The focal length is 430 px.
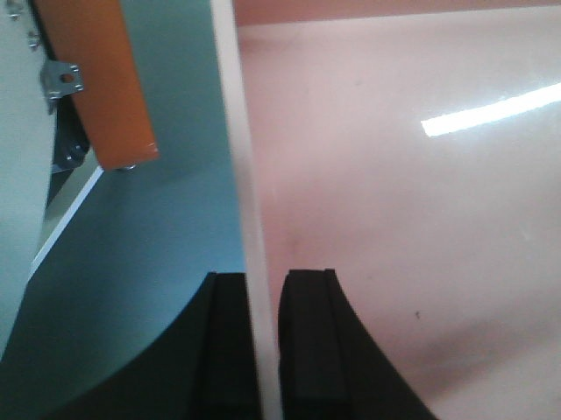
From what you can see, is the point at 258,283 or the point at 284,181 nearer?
the point at 258,283

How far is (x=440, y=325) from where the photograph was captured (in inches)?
7.50

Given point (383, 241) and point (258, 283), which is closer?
point (258, 283)

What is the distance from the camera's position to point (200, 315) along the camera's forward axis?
0.290ft

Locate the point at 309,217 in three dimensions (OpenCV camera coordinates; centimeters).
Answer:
(1.6, 1.2, 18.8)

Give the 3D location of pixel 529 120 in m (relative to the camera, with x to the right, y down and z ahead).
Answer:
(0.119, -0.033, 0.202)

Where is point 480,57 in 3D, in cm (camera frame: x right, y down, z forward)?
(9.7, -6.2, 20.3)

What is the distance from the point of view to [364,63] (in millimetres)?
195

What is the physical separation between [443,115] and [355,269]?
80 millimetres

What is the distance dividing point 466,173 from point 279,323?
0.434 feet

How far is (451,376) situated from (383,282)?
0.05m

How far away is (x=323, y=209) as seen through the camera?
189 millimetres

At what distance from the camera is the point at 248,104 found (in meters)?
0.19

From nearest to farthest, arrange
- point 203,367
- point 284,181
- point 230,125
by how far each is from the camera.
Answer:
point 203,367 → point 230,125 → point 284,181

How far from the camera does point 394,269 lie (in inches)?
7.49

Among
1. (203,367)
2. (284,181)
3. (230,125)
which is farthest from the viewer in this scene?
(284,181)

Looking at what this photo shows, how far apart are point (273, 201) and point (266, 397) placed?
119 mm

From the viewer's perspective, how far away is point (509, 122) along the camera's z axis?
0.20 meters

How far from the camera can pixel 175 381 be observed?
6.8 centimetres

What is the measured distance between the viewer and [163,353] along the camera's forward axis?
77 millimetres

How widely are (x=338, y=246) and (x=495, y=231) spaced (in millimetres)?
72

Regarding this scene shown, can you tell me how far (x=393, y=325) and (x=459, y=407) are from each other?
0.149 ft
